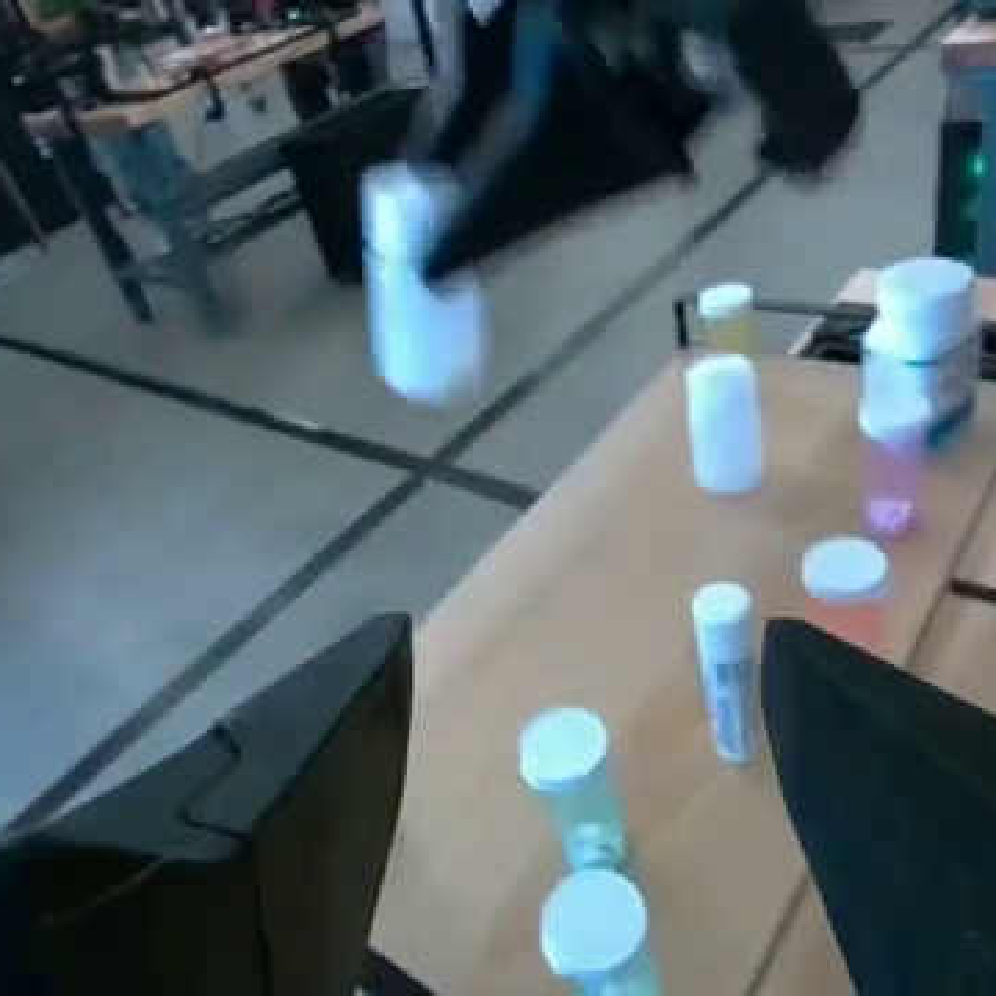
depth of the white bottle at [427, 316]
a: 20 in
b: 11 in

b

Give the distance from the end effector fingertips to the small pink bottle at [895, 413].
a: 8 in
b: 14 in

b

Along the gripper's forward direction, how far do the fingertips have left to the white cap at [593, 908]?
a: 2 in
b: 3 in
c: 4 in

b

